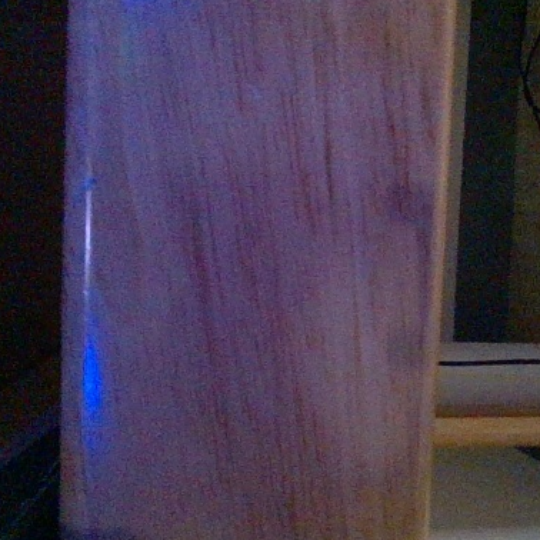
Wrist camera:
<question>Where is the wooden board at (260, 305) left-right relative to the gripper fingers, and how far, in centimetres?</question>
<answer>left by 1.4</answer>
